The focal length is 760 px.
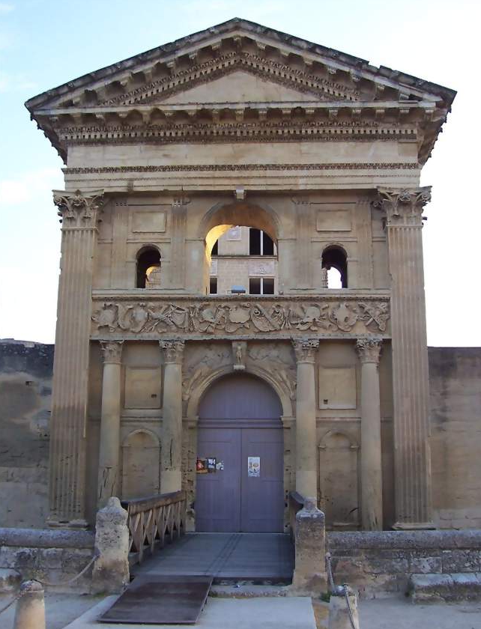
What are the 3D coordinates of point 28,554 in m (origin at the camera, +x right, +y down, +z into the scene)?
(-3.69, 4.18, 13.21)

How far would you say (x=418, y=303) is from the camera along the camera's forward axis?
1966cm

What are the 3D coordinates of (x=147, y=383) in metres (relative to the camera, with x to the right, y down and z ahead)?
(-2.46, 1.84, 20.17)

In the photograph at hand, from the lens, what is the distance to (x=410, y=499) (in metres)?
18.7

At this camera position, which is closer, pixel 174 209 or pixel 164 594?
pixel 164 594

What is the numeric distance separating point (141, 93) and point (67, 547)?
12742mm

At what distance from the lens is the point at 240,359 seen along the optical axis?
1981cm

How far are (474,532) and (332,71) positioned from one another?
12.5 metres

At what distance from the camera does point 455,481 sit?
2081cm

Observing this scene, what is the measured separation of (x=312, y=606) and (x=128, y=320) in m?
10.2

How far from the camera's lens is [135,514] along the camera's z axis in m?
13.9

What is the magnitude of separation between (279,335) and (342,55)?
768 centimetres

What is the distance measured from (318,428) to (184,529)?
14.0 feet

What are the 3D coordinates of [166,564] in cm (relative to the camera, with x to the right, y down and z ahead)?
(-138, 468, 1420)

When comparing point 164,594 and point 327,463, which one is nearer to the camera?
point 164,594

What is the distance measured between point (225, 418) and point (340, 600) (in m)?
11.2

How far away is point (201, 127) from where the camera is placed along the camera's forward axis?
67.8 ft

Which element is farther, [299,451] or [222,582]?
[299,451]

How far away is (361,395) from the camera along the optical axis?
19546 millimetres

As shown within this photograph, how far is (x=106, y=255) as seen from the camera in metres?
20.8

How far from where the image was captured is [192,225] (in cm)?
2080
